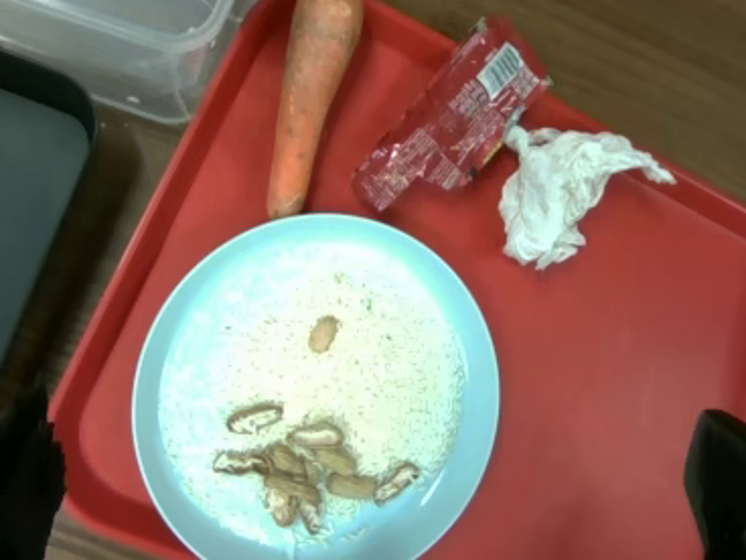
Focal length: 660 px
### What's the z-distance of the white tissue seen at (568,161) from the camera?
About 36.6 centimeters from the camera.

### Moving forward 13 centimeters along where it's aimed, does the hand stay short of the red serving tray seen at (667,325)? Write 1 for yes and 0 for no.
1

### Find how much the pale blue plate seen at (402,528) is above or below the end effector axis, per the wrist camera.
22.3 centimeters down.

### Quick sanity check: is the carrot seen at (325,19) closer than 10 centimeters to the end effector tips? Write 1 for yes and 0 for no.
0

### left or right of the gripper, the red wrapper seen at (442,141)?
The answer is right.

### Would you say the white tissue seen at (568,161) is left or right of the gripper?
The white tissue seen at (568,161)? right.

### From the wrist camera, does the red serving tray seen at (667,325) show up left or right of the gripper?
That's right.

### How much does the wrist need to advance for the fingertips to be even with the pale blue plate seen at (402,528)?
Estimated 16.2 centimeters.

